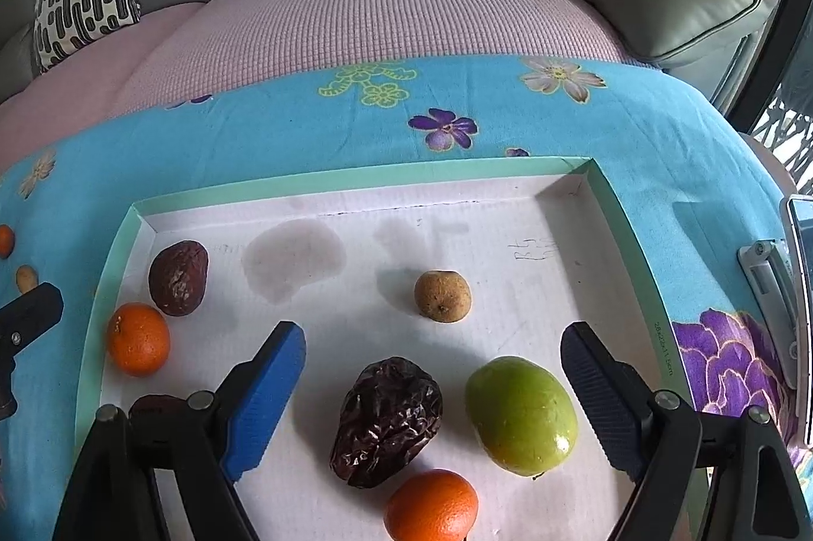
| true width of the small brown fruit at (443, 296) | 2.5 cm |
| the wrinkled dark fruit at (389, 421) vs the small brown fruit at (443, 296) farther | The small brown fruit |
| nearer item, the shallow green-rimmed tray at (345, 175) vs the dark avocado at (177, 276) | The dark avocado |
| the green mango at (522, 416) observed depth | 10.9 cm |
